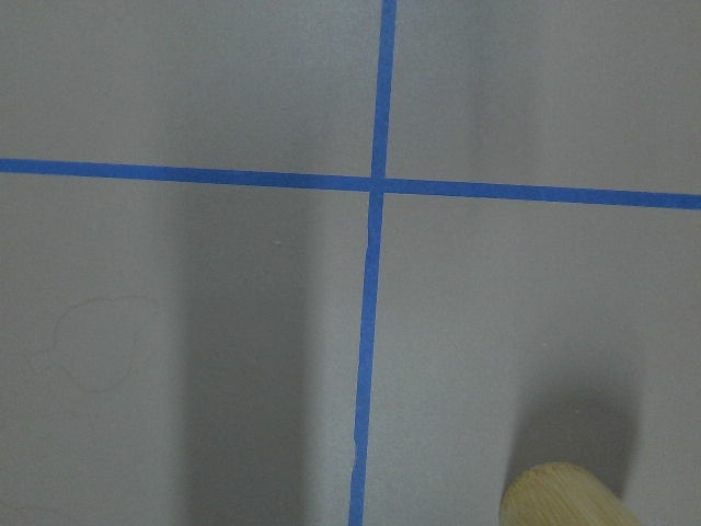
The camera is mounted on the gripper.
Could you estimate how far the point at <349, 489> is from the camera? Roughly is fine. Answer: 0.36 metres
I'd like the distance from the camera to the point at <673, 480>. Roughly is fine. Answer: 0.35 metres
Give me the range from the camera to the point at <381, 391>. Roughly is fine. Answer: 0.36 metres
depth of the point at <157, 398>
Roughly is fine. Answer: 0.37 metres
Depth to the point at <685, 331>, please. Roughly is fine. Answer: 0.35 metres
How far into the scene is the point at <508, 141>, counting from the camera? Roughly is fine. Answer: 0.35 metres
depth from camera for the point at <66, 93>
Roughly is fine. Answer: 0.36 metres
